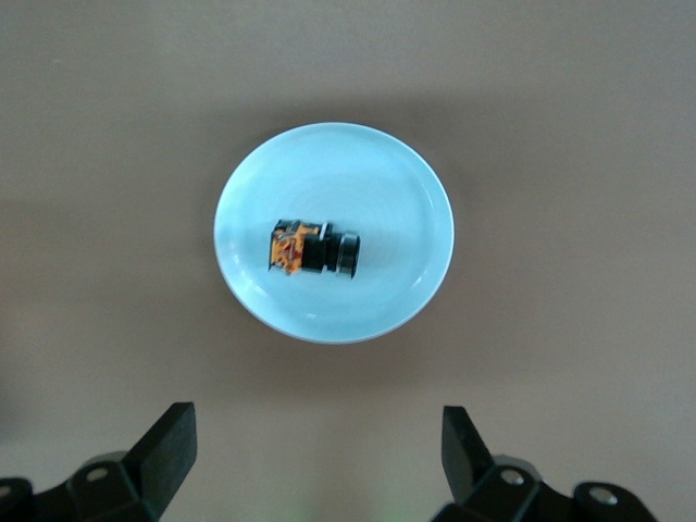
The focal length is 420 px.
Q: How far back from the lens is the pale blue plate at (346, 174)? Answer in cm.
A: Its depth is about 31.5 centimeters.
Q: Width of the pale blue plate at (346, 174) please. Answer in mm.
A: Looks like 182 millimeters.
